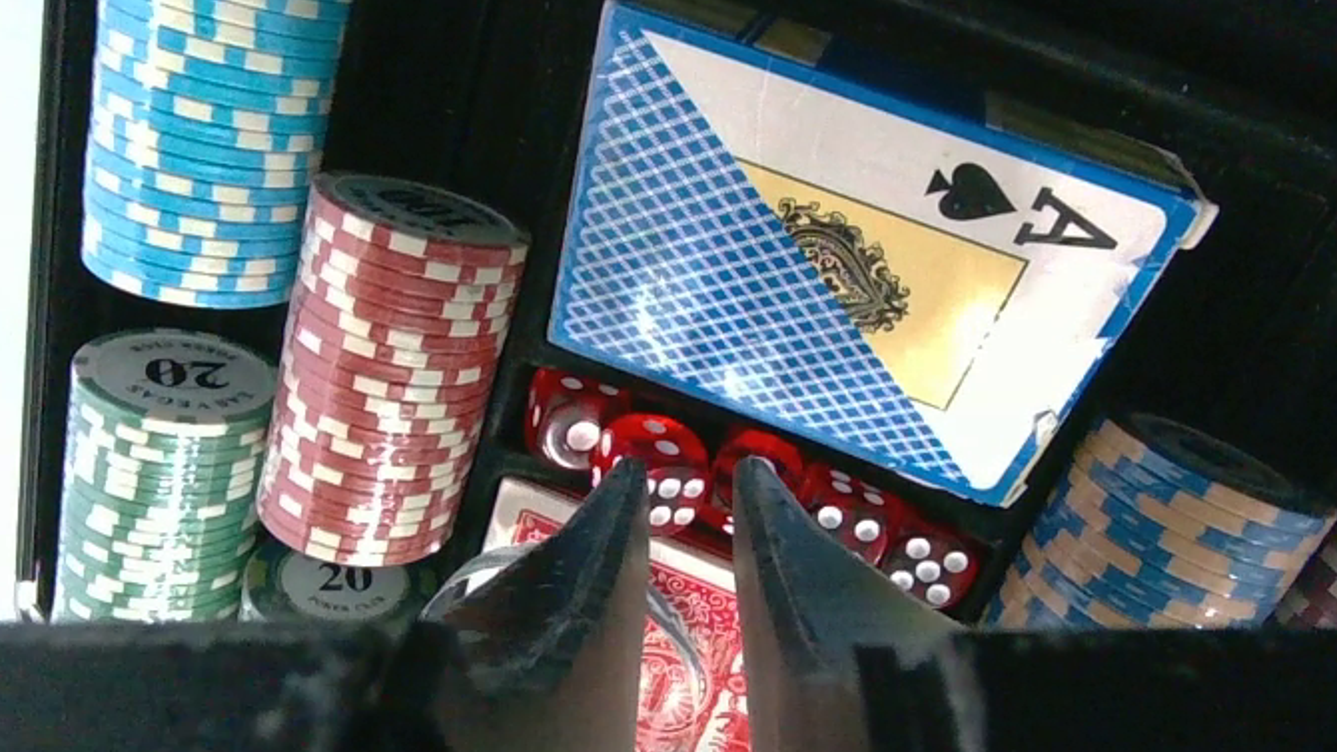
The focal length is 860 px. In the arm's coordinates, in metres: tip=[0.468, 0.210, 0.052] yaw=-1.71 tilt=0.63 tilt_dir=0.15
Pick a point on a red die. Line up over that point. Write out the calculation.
Red die: pixel (645, 435)
Where the gripper would land: (709, 439)
Gap right in the picture ≈ -0.012 m
Gap up in the picture ≈ 0.001 m
Picture right, in the arm's axes = (cos(yaw), sin(yaw)) = (cos(-1.71), sin(-1.71)) = (-0.139, -0.990)
Picture up, in the arm's axes = (-sin(yaw), cos(yaw)) = (0.990, -0.139)
Move = gap right * picture right + gap up * picture up = -0.012 * (-0.139, -0.990) + 0.001 * (0.990, -0.139) = (0.003, 0.012) m
New position = tip + move = (0.468, 0.210) + (0.003, 0.012) = (0.471, 0.222) m
Length of the move = sqrt(0.003^2 + 0.012^2) = 0.012 m
Lined up before the move (within 0.02 m)? 0.012 < 0.02, so yes
